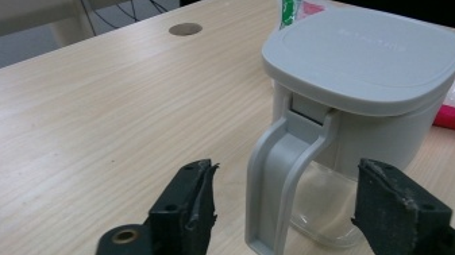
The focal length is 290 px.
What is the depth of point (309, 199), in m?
0.209
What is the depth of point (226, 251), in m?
0.181
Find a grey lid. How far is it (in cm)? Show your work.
Position in the image: (367, 61)
Edge pixels: (266, 42), (449, 78)
Apparent size = √((449 - 266)² + (78 - 42)²) = 187 px
True size ≈ 7.4 cm
Depth = focal length · true size / apparent size = 290 · 7.4 / 187 = 11.5 cm
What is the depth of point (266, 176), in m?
0.120
